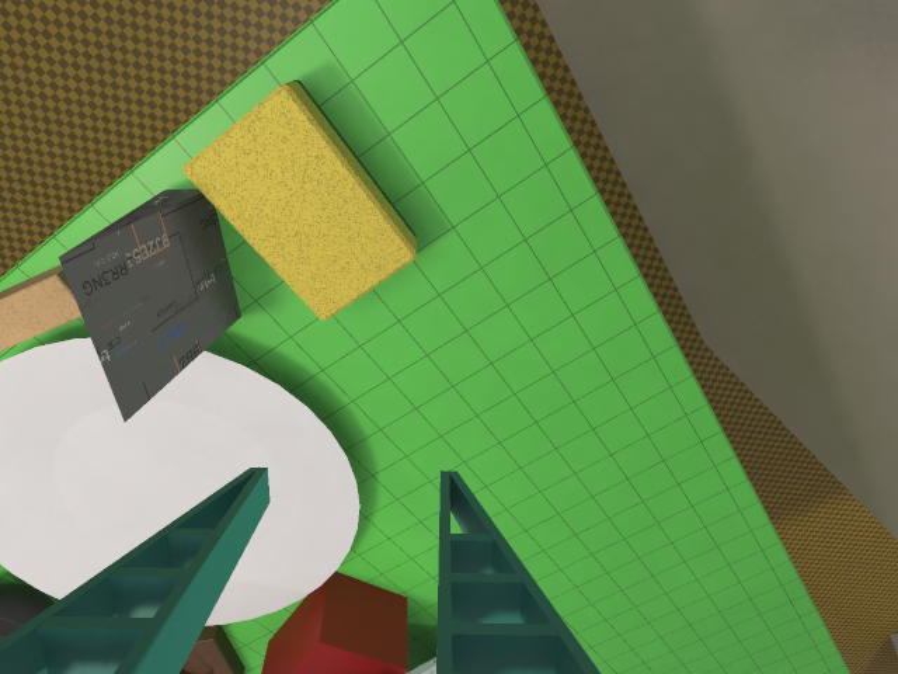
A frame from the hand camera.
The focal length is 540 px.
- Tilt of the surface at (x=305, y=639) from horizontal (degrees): 90
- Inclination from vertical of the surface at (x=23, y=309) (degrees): 90
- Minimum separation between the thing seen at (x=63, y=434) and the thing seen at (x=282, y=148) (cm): 5
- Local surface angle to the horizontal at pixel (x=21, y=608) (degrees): 81
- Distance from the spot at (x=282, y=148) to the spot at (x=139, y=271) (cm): 8
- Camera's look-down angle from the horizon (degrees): 61
